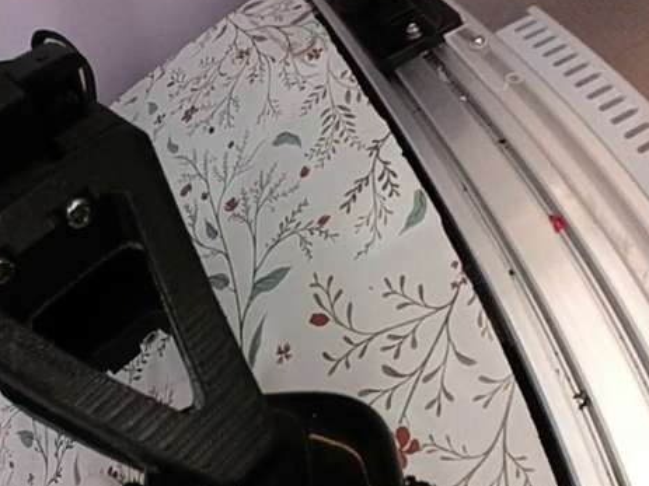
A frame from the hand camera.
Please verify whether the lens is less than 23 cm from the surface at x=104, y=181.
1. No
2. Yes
2
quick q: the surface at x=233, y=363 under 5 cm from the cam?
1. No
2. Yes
1
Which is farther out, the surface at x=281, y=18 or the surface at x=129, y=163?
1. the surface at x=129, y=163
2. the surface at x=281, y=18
2
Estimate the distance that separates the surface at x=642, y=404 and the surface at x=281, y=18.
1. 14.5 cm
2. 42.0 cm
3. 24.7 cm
2
